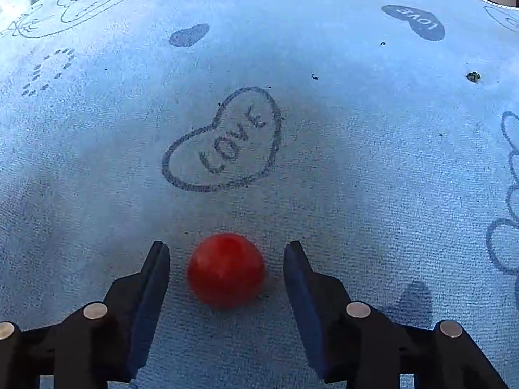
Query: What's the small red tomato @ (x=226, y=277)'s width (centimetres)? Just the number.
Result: 3.0
